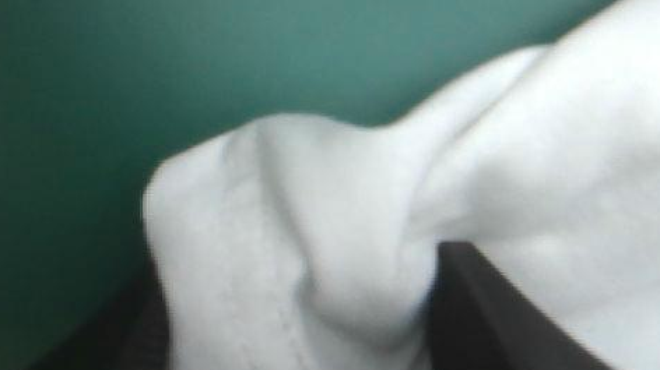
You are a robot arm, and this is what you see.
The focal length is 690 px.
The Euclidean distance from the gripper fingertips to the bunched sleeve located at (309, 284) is 12 mm.
